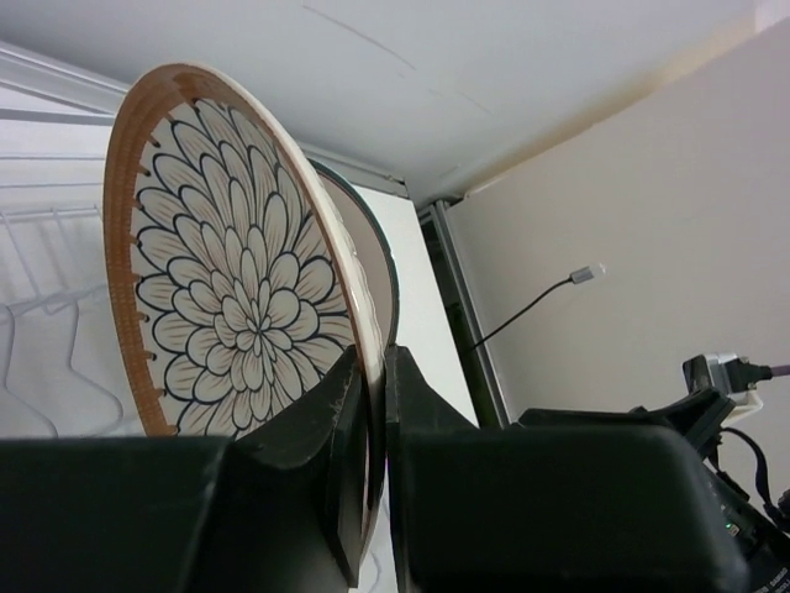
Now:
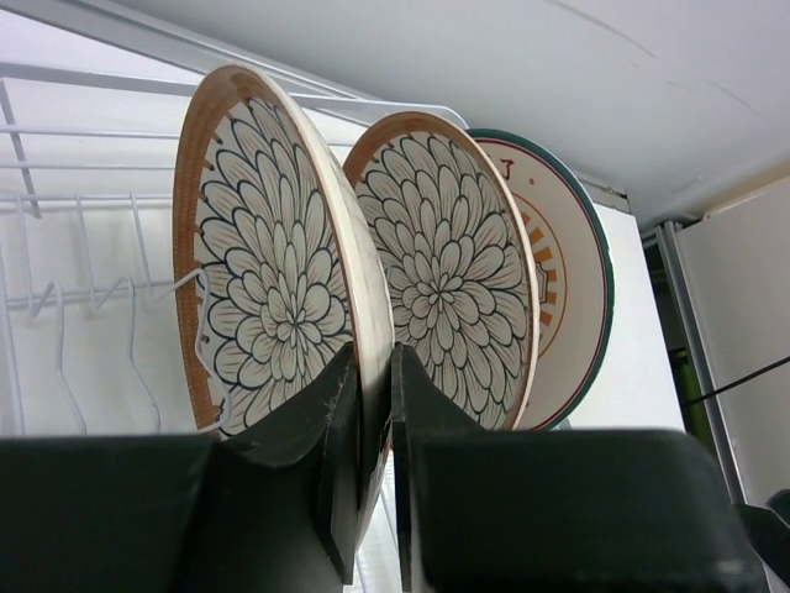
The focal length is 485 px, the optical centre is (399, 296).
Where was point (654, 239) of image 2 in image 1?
[429, 216]
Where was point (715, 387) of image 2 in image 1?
[483, 335]
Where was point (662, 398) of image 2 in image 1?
[446, 353]
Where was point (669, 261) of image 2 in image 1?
[442, 234]
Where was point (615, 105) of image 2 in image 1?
[388, 107]
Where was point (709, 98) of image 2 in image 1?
[459, 104]
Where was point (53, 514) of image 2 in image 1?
on the gripper
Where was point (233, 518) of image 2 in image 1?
on the gripper
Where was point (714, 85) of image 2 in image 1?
[462, 94]
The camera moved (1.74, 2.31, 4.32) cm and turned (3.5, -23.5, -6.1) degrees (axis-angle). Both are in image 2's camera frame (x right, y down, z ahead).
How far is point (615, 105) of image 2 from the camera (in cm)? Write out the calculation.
In image 1: (388, 107)
Lens distortion: small
Without the rotation = (388, 107) rotated by (-3.5, 23.5, 6.1) degrees = (615, 137)
Parallax in y = 137 - 105 = 32 px
Pixels from centre = 137 - 296 = -159 px
Depth = (focal length · move down - pixels from centre · move ahead) / parallax = (485 · 2.31 - (-159) · 4.32) / 32 = (1120.35 - (-686.88)) / 32 = 1807.23 / 32 = 56.5 cm
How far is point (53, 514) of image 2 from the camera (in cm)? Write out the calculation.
In image 1: it moves with the camera, so can't triangulate
Depth ≈ 3.1 cm
